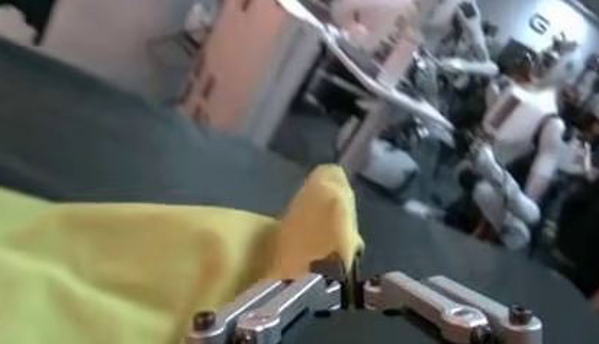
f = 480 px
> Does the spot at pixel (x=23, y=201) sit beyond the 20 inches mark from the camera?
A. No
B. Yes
A
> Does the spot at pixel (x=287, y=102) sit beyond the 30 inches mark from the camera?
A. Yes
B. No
A
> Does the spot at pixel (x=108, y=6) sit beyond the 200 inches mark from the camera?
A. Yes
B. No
B
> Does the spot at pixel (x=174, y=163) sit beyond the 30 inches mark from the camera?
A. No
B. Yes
A
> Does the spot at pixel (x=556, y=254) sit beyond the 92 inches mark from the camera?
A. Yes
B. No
A
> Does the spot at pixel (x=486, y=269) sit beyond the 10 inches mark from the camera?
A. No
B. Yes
B
